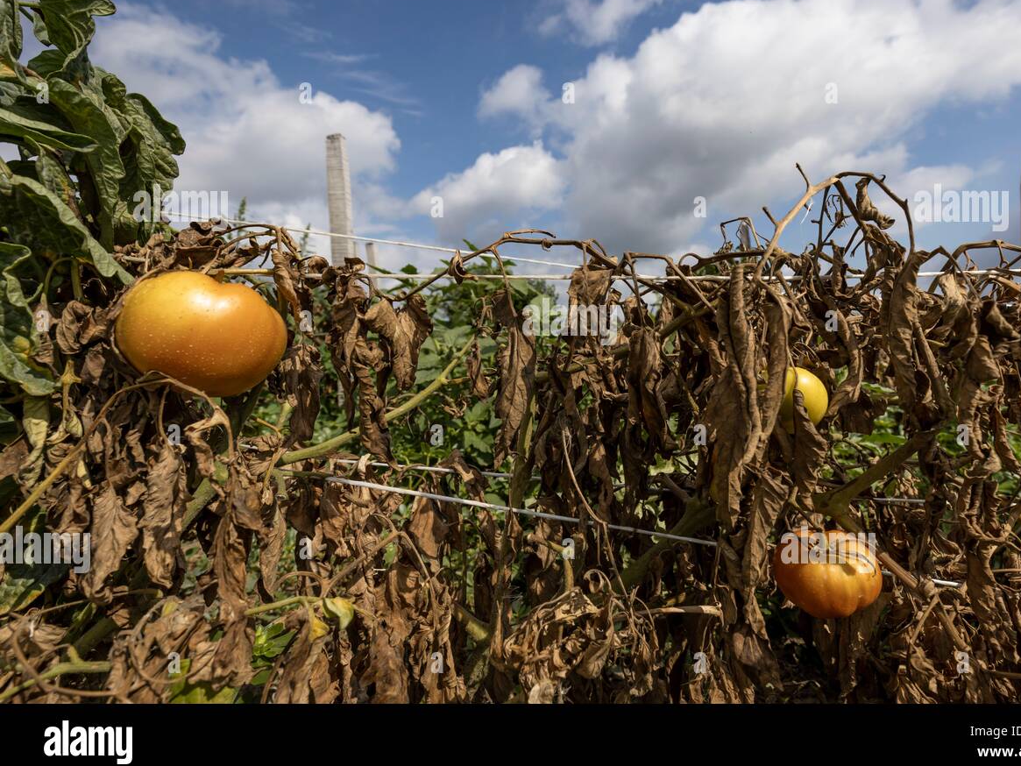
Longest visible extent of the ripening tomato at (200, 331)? 0.090m
